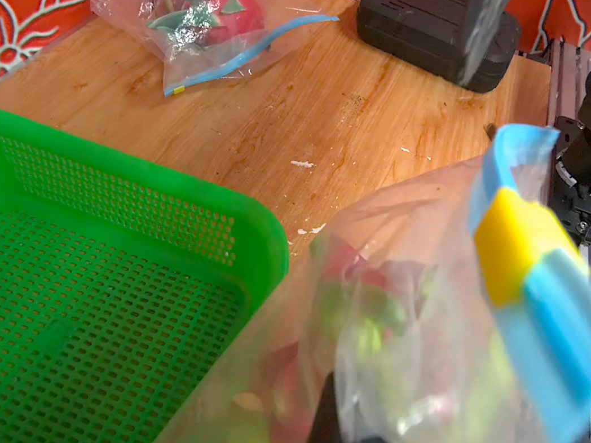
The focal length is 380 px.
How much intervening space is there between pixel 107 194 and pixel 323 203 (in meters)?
0.221

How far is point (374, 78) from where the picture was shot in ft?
1.834

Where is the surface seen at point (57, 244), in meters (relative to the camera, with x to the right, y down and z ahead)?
(-0.236, 0.018, 0.426)

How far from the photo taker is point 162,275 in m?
0.412

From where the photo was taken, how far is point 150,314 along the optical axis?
0.390m

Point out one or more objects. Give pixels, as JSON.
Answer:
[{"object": "yellow slider", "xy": [509, 253]}]

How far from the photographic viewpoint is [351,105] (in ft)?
1.742

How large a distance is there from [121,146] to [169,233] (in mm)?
161

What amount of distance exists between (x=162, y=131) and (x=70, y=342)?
243mm

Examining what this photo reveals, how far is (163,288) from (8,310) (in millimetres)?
134

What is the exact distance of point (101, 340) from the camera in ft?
1.253

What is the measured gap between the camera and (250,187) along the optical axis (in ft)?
1.515

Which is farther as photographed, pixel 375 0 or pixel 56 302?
pixel 375 0

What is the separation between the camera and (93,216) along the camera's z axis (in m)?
0.431

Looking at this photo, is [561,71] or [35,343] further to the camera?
[561,71]

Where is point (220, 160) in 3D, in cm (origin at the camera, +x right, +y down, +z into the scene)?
(-8.9, -7.3, 48.1)

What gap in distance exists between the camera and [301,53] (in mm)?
586

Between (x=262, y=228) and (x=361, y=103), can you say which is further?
(x=361, y=103)
